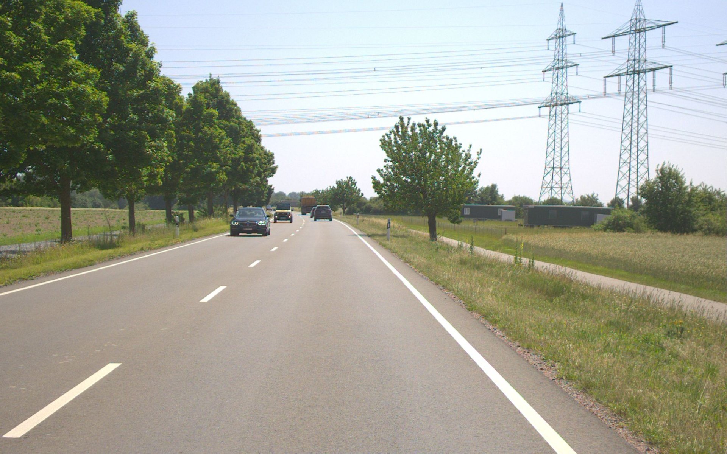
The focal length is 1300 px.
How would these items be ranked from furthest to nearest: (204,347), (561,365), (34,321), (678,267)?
(678,267) → (34,321) → (204,347) → (561,365)

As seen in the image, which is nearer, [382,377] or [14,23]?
[382,377]

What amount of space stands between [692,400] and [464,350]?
378cm

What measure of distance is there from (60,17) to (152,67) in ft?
45.3

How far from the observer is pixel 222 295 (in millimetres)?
21804

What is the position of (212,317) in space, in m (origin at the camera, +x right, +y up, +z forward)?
(-2.00, -1.29, 17.57)

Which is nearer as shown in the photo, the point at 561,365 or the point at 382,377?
the point at 382,377

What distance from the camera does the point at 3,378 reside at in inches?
450

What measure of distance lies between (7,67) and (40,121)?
71.7 inches

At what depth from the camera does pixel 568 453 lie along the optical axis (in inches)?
317

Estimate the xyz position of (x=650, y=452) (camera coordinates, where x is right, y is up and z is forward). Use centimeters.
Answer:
(187, -147, 837)

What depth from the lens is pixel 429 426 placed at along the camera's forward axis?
9012mm

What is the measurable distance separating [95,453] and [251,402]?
2221 mm

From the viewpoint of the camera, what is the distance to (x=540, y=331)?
51.9ft

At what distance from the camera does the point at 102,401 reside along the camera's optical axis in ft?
33.1

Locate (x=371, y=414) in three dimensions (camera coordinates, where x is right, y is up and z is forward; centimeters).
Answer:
(8, -141, 956)

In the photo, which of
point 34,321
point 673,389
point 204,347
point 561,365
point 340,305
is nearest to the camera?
point 673,389

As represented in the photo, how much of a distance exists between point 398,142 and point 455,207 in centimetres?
493

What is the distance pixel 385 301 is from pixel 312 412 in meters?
11.1

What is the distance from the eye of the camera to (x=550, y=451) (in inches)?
322

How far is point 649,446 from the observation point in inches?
333

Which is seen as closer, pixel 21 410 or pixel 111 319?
pixel 21 410

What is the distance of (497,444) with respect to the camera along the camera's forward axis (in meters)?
8.36
